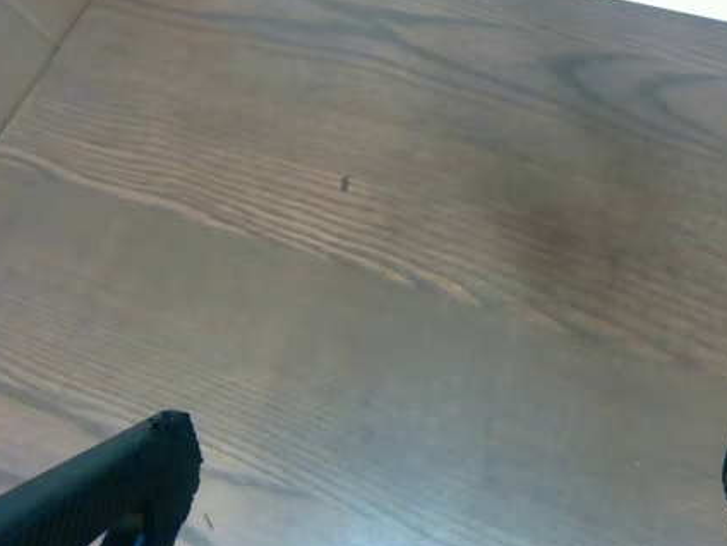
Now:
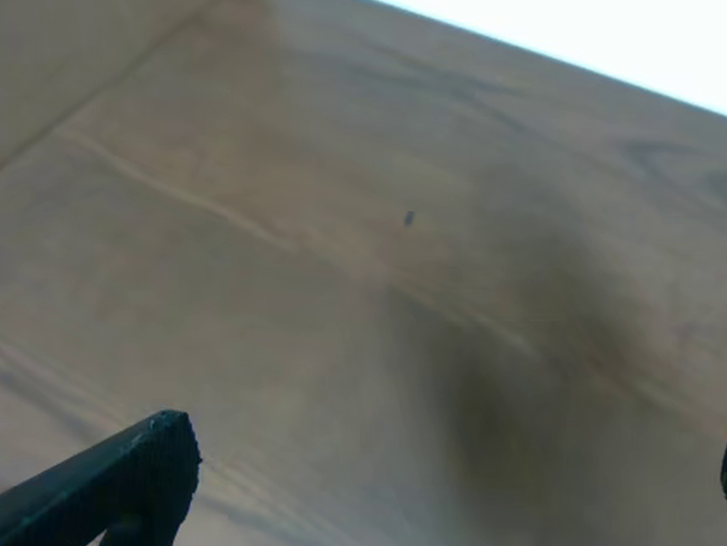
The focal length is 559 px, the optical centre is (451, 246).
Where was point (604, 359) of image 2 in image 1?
[537, 296]
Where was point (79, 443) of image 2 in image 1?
[94, 440]
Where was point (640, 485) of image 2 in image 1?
[572, 405]
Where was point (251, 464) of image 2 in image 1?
[238, 436]
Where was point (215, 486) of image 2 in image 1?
[211, 458]
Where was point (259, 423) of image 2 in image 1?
[239, 400]
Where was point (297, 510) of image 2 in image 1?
[283, 468]
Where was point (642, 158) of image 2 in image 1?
[570, 75]
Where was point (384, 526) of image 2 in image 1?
[356, 470]
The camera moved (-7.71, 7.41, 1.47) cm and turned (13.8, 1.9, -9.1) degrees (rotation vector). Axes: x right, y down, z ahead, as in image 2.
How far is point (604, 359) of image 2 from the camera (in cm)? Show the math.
Match in image 1: (537, 296)
Lens distortion: small
With the camera's turn undone = (537, 296) rotated by (-13.8, -1.9, 9.1) degrees = (502, 449)
Disparity in x = 502 - 604 = -102 px
Pixels from centre = 502 - 451 = 51 px
Depth = (focal length × move right - pixels from centre × move ahead) / disparity = (559 × (-7.71) - 51 × 1.47) / (-102) = (-4309.89 - 74.97) / (-102) = -4384.86 / (-102) = 43.0 cm
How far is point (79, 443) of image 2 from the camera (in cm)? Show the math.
Match in image 1: (94, 440)
Lens distortion: small
With the camera's turn undone = (94, 440) rotated by (-13.8, -1.9, 9.1) degrees = (-17, 542)
Disparity in y = 542 - 443 = 99 px
Pixels from centre = 542 - 246 = 296 px
Depth = (focal length × move down - pixels from centre × move ahead) / disparity = (559 × 7.41 - 296 × 1.47) / 99 = (4142.19 - 435.12) / 99 = 3707.07 / 99 = 37.4 cm
